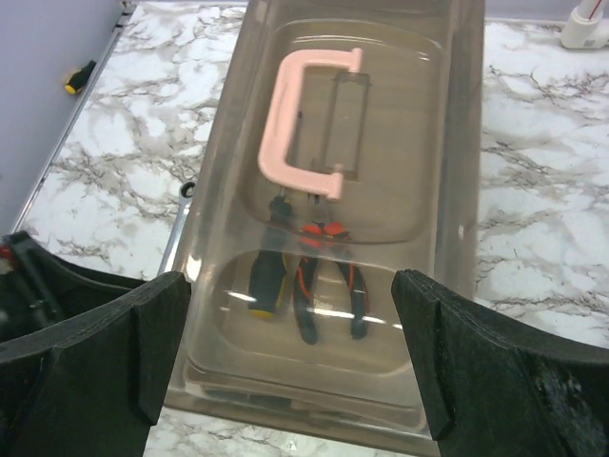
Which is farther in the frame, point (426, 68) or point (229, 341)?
point (426, 68)

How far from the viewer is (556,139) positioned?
46.1 centimetres

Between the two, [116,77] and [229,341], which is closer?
[229,341]

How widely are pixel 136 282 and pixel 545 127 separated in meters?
0.51

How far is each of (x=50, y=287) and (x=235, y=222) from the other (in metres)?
0.13

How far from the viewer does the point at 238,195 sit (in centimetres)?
29.8

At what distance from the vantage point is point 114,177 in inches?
22.97

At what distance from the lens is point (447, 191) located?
10.28 inches

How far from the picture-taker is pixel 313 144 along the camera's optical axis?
0.829ft

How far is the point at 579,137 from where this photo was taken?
1.497ft

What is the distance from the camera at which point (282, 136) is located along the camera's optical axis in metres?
0.25

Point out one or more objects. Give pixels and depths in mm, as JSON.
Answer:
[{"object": "pink handle", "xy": [280, 123], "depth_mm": 256}]

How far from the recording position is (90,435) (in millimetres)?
83

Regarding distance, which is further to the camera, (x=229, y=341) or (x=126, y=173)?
(x=126, y=173)

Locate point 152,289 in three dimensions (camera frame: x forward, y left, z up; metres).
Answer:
(0.121, 0.050, -0.019)

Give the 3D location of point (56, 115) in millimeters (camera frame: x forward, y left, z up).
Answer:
(675, 458, 210)

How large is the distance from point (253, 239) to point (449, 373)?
0.690 feet

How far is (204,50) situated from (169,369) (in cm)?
62.7
